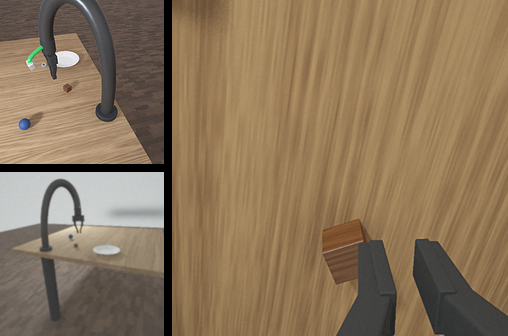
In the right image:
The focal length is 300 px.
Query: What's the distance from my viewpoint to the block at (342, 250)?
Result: 8 inches.
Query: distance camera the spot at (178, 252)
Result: 9 inches.
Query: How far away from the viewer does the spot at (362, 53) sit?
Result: 7 inches.
